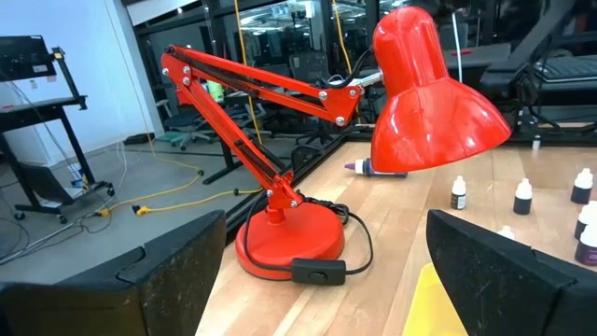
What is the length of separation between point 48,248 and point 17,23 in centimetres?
246.8

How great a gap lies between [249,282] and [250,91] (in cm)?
22.6

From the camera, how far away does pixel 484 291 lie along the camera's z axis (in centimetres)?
7.7

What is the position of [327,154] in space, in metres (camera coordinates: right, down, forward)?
(0.063, -0.040, 0.725)

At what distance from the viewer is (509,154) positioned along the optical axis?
0.594m

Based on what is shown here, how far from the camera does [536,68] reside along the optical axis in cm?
61.3

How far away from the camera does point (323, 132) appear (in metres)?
3.203

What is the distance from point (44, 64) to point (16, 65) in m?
0.158

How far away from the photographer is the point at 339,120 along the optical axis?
12.55 inches

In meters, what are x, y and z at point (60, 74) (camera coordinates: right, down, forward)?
(-2.143, -0.863, 2.653)

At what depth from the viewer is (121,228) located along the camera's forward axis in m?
2.176

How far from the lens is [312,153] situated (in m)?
0.696

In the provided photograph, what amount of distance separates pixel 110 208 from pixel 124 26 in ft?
7.740

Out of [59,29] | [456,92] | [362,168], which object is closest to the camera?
[456,92]

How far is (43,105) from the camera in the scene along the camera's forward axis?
7.184 ft

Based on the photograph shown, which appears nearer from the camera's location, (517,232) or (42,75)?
(517,232)

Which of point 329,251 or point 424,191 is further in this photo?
point 424,191
